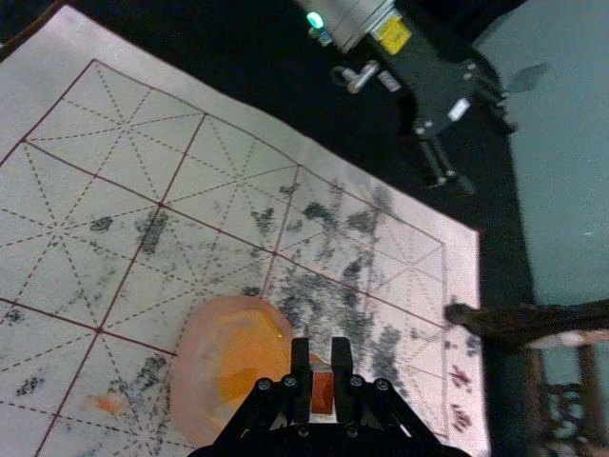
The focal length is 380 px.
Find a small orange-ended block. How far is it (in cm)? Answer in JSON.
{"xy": [322, 399], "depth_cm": 15.1}
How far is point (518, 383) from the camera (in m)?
0.396
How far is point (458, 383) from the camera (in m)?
0.359
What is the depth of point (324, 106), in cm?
42.1
